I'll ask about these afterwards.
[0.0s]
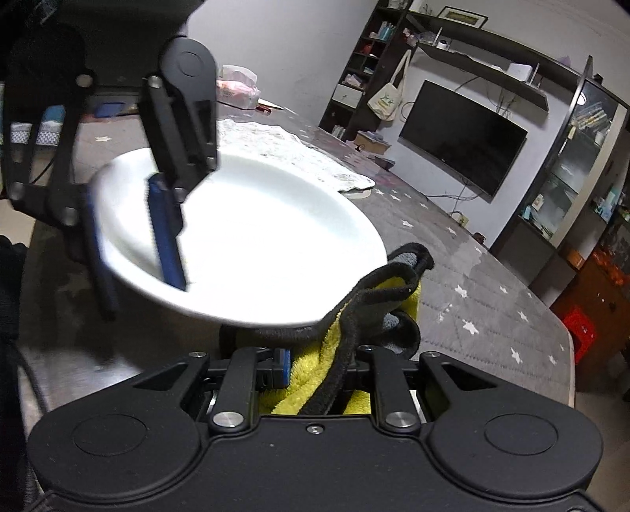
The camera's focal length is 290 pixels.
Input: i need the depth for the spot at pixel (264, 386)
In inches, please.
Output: 3.6 in
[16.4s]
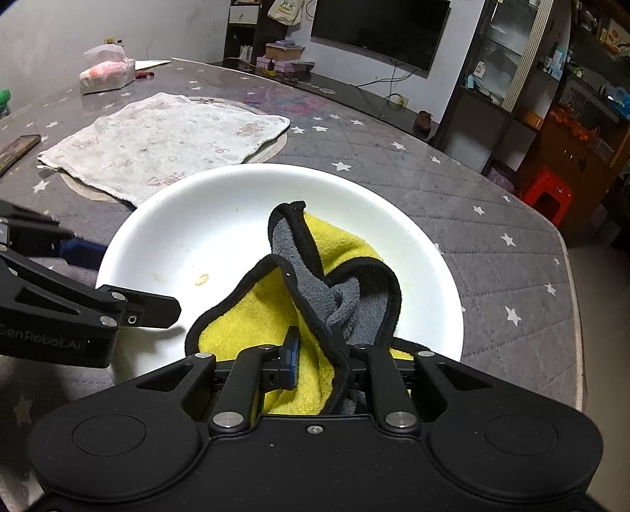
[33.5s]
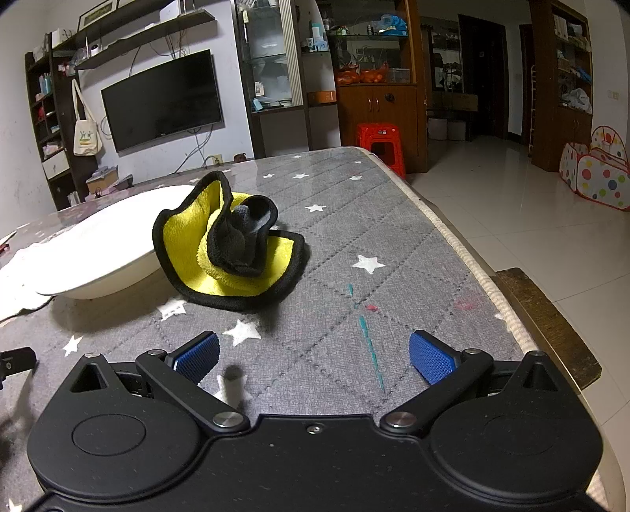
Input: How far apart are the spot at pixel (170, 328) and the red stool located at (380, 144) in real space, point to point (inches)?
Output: 83.9 in
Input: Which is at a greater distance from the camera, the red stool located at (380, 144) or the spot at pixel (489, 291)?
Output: the red stool located at (380, 144)
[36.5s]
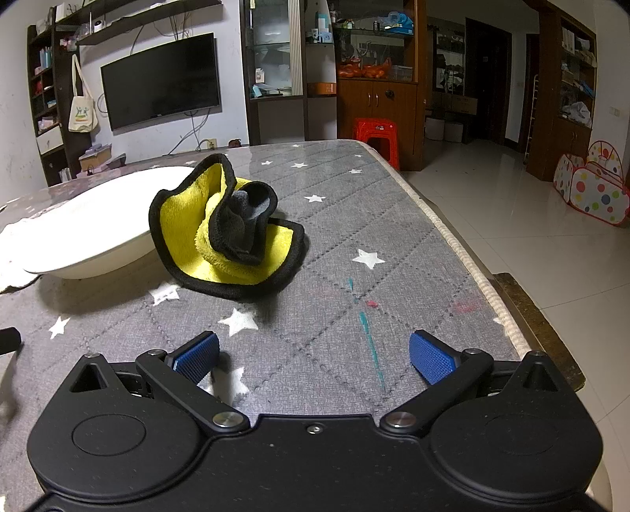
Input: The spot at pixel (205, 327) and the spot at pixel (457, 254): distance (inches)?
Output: 7.7 in
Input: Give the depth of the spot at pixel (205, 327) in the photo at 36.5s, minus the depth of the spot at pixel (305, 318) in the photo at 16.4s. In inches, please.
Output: 2.1 in
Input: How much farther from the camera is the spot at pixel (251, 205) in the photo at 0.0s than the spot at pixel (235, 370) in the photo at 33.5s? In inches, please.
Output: 3.7 in
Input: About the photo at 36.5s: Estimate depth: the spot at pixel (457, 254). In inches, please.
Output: 8.7 in
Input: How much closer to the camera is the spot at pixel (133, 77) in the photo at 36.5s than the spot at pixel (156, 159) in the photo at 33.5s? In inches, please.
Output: 19.0 in
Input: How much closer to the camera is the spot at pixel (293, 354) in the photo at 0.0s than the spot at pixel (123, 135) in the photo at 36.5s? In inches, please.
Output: 75.0 in
